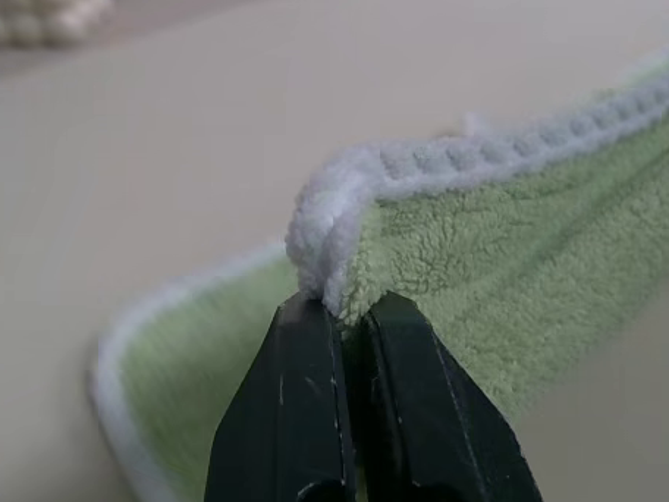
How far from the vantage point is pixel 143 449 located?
162 mm

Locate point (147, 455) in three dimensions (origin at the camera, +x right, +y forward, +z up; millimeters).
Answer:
(-54, 161, -59)

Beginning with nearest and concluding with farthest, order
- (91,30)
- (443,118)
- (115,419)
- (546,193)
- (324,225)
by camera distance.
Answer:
(324,225) → (546,193) → (115,419) → (443,118) → (91,30)

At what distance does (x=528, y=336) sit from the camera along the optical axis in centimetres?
12.7

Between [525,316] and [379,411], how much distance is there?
2.69 inches

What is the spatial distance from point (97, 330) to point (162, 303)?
0.025 meters

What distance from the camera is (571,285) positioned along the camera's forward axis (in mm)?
137

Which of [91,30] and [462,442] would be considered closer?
[462,442]

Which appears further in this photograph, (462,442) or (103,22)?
(103,22)

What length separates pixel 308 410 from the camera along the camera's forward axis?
0.209 feet

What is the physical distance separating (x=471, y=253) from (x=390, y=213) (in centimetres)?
2.4

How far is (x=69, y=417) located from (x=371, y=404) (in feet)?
0.445

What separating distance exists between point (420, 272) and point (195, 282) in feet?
0.432

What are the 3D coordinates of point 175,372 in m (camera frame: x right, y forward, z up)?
(-0.052, 0.184, -0.040)

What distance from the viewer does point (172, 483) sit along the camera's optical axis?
0.154 m

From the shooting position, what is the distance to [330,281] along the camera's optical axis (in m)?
0.083

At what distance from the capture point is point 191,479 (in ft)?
0.510

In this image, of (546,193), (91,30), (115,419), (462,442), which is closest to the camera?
(462,442)

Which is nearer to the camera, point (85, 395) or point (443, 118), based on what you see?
point (85, 395)

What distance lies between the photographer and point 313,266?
85 mm

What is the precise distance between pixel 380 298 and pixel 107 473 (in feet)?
0.375

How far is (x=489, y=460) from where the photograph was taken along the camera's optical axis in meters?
0.062

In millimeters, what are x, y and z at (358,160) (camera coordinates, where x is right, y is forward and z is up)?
(4, 96, 15)
